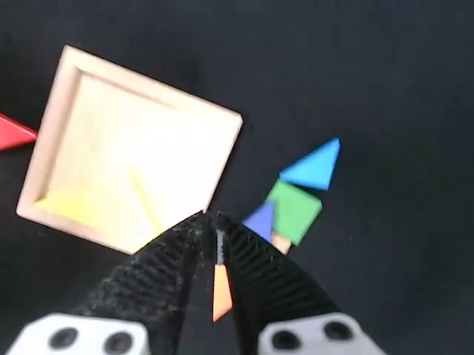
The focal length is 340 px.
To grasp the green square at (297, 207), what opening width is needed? Something like 38 millimetres.
